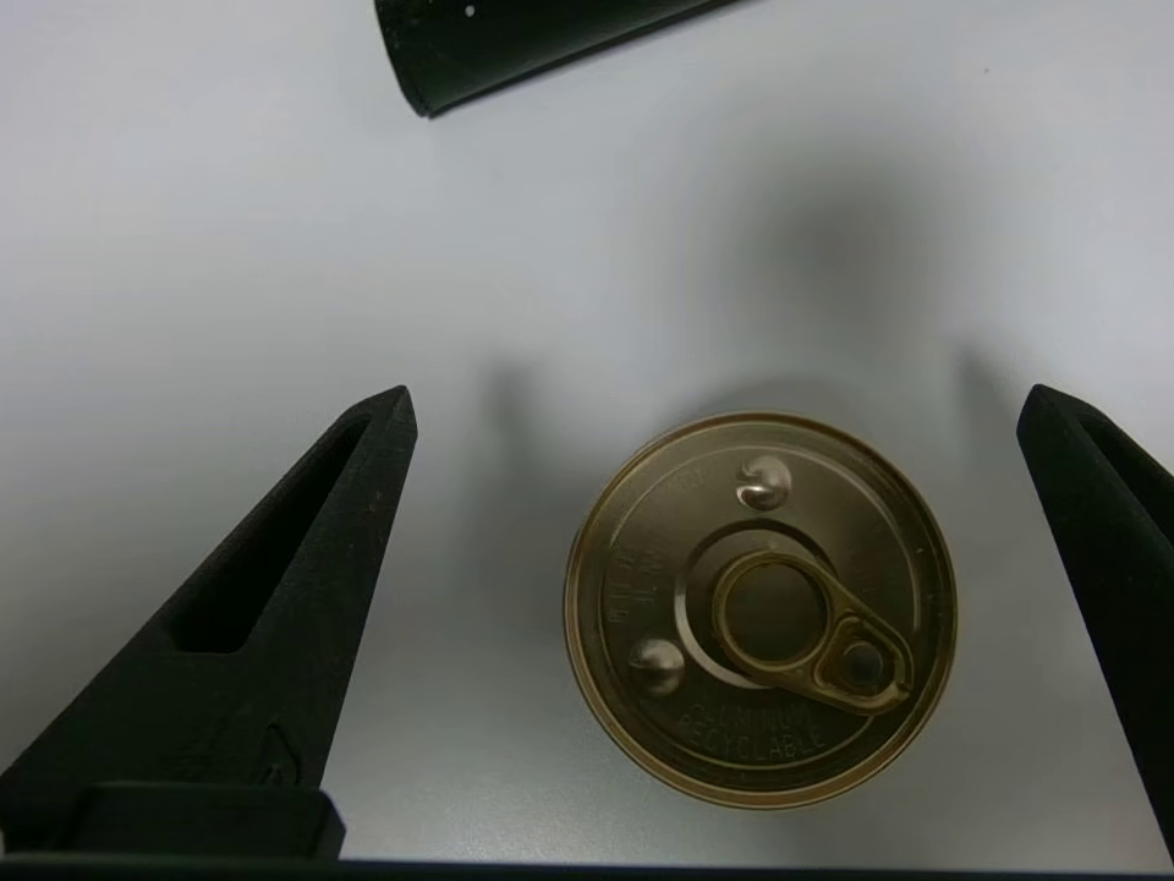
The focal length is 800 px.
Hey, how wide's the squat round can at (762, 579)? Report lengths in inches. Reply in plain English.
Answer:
Edge to edge, the squat round can at (762, 579) spans 2.7 in.
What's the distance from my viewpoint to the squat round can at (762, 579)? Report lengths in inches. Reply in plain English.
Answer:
The distance between the lens and the squat round can at (762, 579) is 5.5 in.
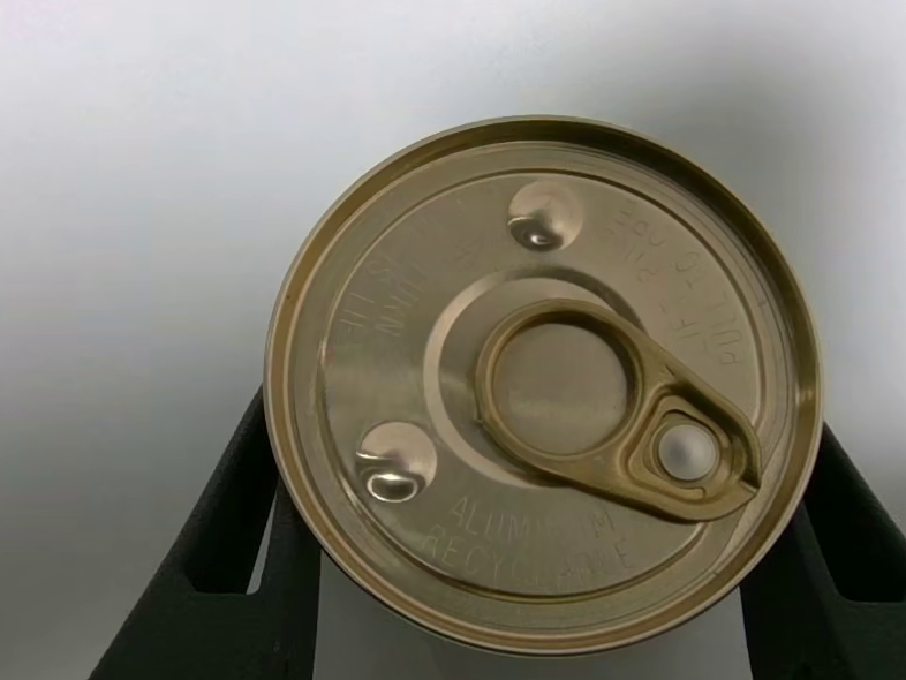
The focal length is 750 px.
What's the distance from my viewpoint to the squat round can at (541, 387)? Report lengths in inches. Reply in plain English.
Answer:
The distance between the lens and the squat round can at (541, 387) is 3.6 in.
